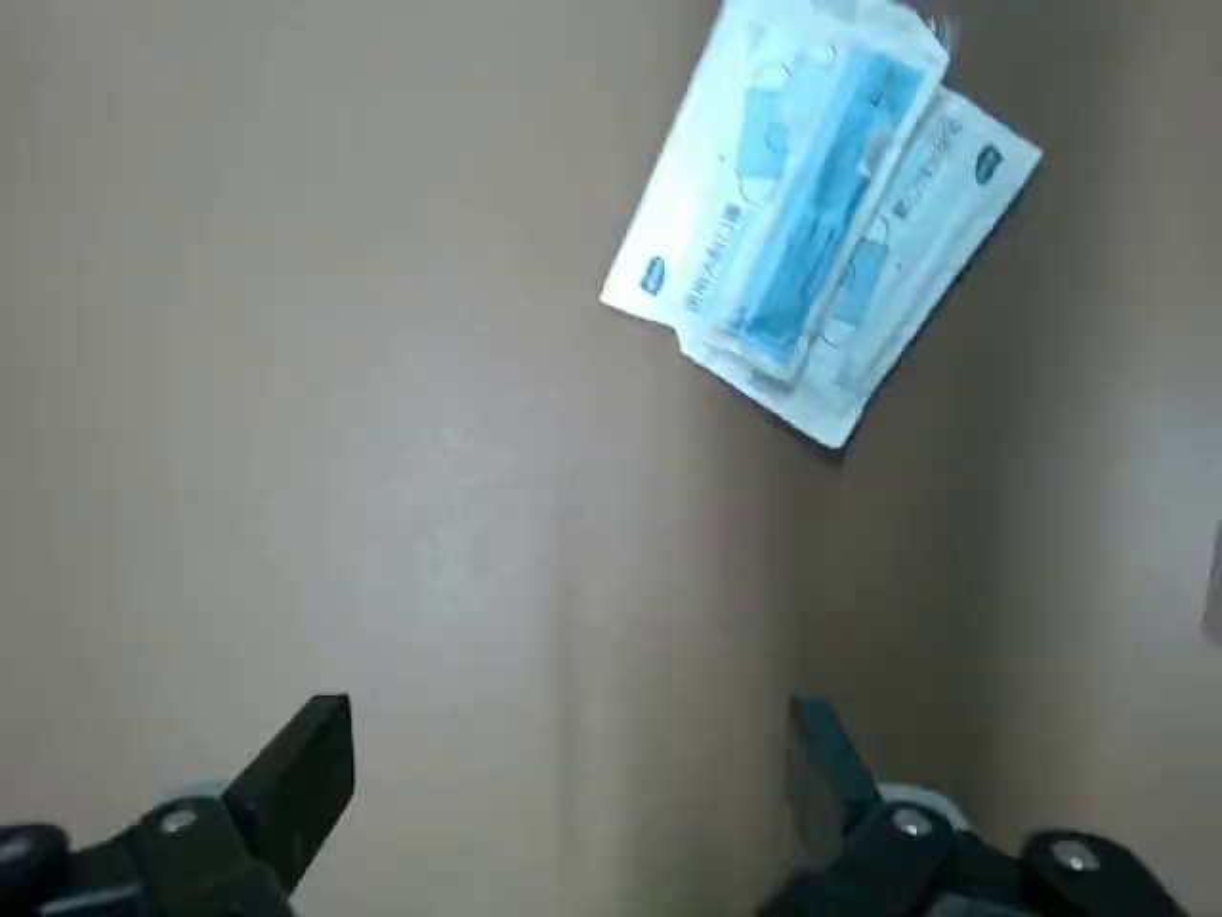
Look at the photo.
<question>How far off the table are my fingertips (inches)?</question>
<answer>15.8 in.</answer>
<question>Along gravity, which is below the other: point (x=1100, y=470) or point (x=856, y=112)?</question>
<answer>Point (x=1100, y=470).</answer>
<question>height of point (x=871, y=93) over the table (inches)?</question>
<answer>0.8 in.</answer>
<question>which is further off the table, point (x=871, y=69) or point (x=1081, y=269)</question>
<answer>Point (x=871, y=69).</answer>
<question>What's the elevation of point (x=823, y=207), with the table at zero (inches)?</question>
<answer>0.9 in.</answer>
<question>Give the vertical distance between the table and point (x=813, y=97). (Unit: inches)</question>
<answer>0.7 in.</answer>
